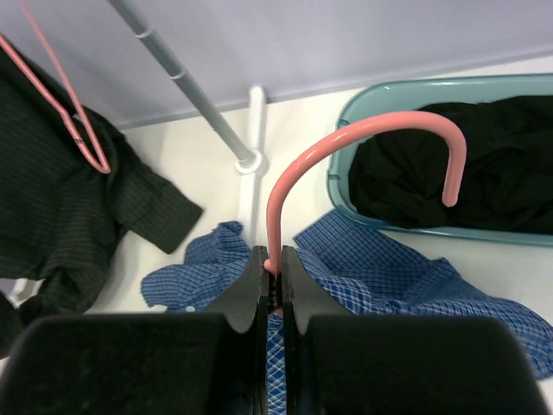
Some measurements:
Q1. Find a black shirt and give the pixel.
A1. x=432, y=173

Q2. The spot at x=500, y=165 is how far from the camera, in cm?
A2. Close to 39.7 centimeters.

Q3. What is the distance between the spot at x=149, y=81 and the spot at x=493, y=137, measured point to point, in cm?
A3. About 65.4 centimeters apart.

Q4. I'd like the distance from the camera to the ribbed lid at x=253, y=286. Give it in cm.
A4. I can't tell, because I don't see any ribbed lid.

